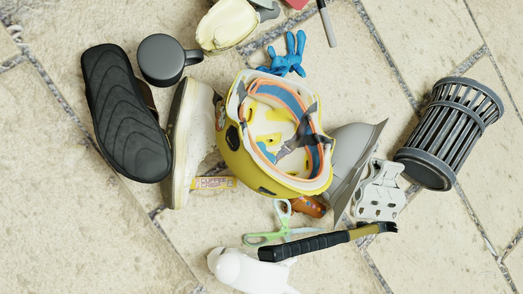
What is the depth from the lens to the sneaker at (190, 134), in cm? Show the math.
Opposite edges: (193, 78), (179, 209)
Physical size across the view ≈ 24.2 cm
Apparent size = sqrt((193 - 179)^2 + (209 - 78)^2) = 132 px
Focal length ≈ 370 px
Distance from the camera = focal length * physical size / apparent size = 370 * 24.2 / 132 = 67.8 cm
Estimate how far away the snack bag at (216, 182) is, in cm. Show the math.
Opposite edges: (191, 183), (237, 182)
Physical size across the view ≈ 8.9 cm
Apparent size = sqrt((237 - 191)^2 + (183 - 182)^2) = 46 px
Distance from the camera = focal length * physical size / apparent size = 370 * 8.9 / 46 = 71.6 cm
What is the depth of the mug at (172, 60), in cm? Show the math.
Opposite edges: (136, 59), (203, 59)
Physical size across the view ≈ 11.8 cm
Apparent size = 203 - 136 = 67 px
Distance from the camera = focal length * physical size / apparent size = 370 * 11.8 / 67 = 65.2 cm
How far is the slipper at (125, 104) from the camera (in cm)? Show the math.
Opposite edges: (99, 44), (147, 183)
Physical size across the view ≈ 25.2 cm
Apparent size = sqrt((147 - 99)^2 + (183 - 44)^2) = 147 px
Distance from the camera = focal length * physical size / apparent size = 370 * 25.2 / 147 = 63.4 cm
